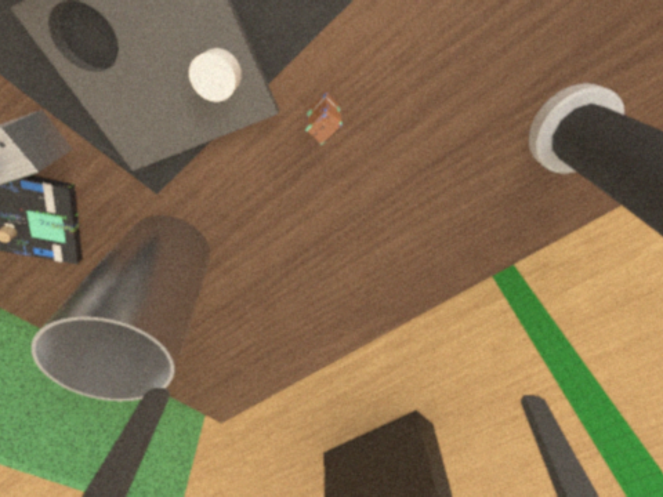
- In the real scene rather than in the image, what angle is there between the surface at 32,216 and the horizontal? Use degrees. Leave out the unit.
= 0
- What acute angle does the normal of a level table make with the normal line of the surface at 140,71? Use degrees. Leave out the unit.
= 0
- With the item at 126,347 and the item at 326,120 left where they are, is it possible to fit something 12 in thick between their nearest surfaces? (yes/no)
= No
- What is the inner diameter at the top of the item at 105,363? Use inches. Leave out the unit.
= 4
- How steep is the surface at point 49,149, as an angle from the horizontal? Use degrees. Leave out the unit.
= 90
